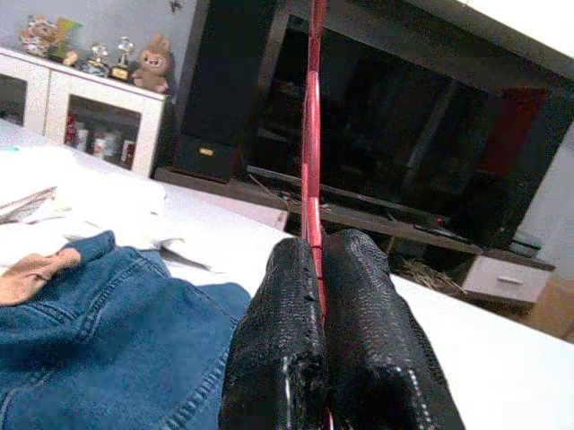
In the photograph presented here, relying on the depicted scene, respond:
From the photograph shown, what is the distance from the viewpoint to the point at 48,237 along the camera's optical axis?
0.387 meters

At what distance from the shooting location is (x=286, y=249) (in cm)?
8.5

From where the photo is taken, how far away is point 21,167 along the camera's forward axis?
1.360ft

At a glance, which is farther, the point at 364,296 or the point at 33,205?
the point at 33,205

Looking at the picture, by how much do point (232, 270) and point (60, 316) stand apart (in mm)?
260

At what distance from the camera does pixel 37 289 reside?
0.326 metres

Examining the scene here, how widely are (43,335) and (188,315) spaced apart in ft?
0.345

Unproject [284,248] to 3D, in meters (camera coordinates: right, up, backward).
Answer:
(-0.001, -0.008, -0.086)

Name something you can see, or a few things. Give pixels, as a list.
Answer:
- red wire [311,134]

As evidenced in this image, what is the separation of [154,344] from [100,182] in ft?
1.604

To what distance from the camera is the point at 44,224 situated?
411 mm

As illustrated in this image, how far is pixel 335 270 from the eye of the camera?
0.262 feet

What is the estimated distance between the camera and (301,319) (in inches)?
2.47

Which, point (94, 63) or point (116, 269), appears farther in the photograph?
point (94, 63)

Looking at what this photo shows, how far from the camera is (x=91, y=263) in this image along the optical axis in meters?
0.374

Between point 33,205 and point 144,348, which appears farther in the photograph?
point 33,205

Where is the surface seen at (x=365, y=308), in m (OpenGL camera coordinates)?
(0.014, -0.017, -0.065)

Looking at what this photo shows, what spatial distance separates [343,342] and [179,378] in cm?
22.0
